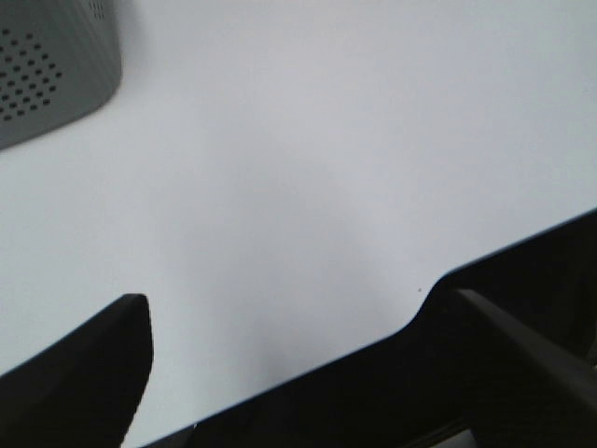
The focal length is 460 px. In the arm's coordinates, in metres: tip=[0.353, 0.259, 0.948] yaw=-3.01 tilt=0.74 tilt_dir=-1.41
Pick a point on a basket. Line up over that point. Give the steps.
Basket: at (52, 69)
Where the gripper would land: (296, 363)
Error right in the image ≈ -0.180 m
Error up in the image ≈ 0.201 m
Image right, in the arm's axes = (cos(yaw), sin(yaw)) = (cos(-3.01), sin(-3.01)) = (-0.991, -0.131)
Image up, in the arm's axes = (-sin(yaw), cos(yaw)) = (0.131, -0.991)
Move = error right × image right + error up × image up = -0.180 × (-0.991, -0.131) + 0.201 × (0.131, -0.991) = (0.205, -0.176) m
New position = tip + move = (0.353, 0.259) + (0.205, -0.176) = (0.558, 0.083) m
Length of the move = √(0.205² + (-0.176)²) = 0.270 m
Lined up already (within 0.02 m)? 0.270 ≥ 0.02, so no
